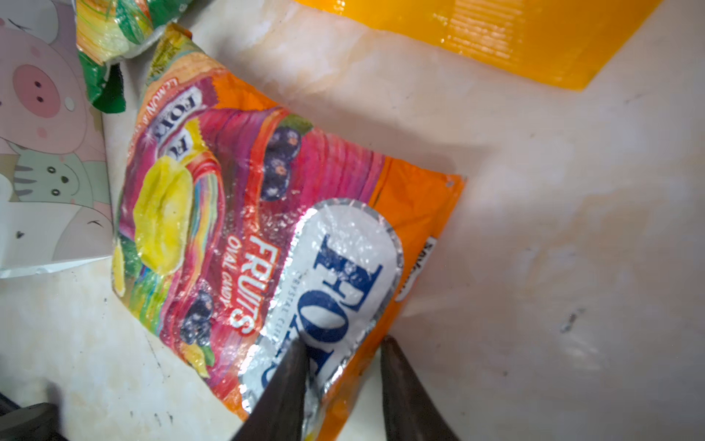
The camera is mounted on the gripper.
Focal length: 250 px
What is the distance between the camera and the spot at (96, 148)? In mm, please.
178 millimetres.
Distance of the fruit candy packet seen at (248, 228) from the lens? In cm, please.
9 centimetres.
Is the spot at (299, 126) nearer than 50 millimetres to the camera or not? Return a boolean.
False
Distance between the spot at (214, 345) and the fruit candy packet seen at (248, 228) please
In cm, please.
5 centimetres.
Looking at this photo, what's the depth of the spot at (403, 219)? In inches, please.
3 inches.
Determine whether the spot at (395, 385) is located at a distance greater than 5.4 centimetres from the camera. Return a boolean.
True
